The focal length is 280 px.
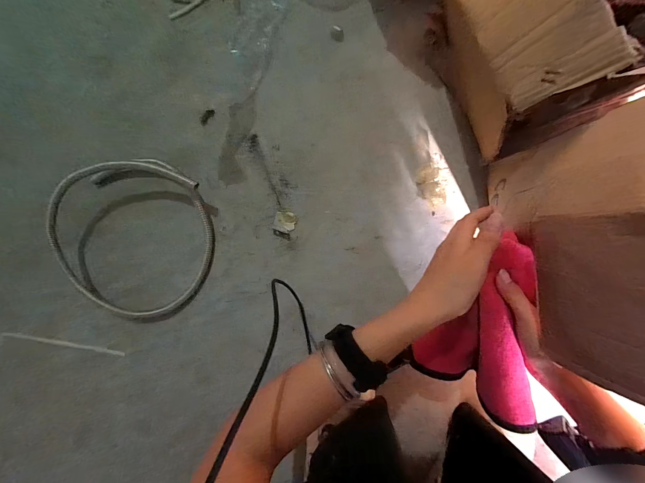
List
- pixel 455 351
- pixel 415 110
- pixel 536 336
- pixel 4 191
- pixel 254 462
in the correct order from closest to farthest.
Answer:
pixel 254 462
pixel 536 336
pixel 455 351
pixel 415 110
pixel 4 191

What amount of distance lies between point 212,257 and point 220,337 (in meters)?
0.15

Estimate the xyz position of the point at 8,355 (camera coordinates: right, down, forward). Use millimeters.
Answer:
(-759, 277, 672)

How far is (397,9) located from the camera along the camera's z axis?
0.49 meters

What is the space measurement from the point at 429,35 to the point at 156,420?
861 millimetres

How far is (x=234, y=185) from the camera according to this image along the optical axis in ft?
1.75

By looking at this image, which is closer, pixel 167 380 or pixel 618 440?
pixel 618 440

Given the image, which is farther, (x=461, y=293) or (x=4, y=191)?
(x=4, y=191)

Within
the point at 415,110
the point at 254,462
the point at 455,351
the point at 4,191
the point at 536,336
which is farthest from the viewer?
the point at 4,191

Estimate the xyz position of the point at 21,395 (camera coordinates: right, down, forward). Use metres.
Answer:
(-0.793, 0.406, 0.732)

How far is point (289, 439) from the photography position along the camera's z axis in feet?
0.80

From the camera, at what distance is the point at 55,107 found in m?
0.62

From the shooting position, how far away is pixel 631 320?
0.591 ft

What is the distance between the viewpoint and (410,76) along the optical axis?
0.49 metres

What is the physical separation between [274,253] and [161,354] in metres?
0.30

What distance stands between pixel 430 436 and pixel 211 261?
49.6 centimetres

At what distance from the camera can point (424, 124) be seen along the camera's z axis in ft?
1.59

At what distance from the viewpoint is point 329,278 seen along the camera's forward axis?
19.38 inches

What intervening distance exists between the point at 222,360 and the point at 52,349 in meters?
0.62

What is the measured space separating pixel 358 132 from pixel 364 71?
0.364 ft

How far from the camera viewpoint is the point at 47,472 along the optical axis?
613mm

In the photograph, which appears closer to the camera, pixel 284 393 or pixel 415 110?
pixel 284 393

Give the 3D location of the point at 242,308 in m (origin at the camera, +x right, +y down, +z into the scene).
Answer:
(-0.149, 0.125, 0.517)
